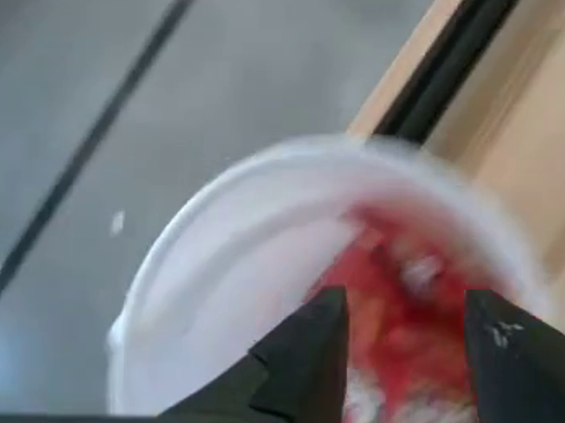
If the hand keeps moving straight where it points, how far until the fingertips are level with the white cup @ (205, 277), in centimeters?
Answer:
Roughly 8.9 centimeters ahead of the tips.
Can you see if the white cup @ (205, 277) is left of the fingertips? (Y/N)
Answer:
Y
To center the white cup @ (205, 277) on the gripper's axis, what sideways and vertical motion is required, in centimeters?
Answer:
Move 7.2 centimeters left and 3.5 centimeters down.
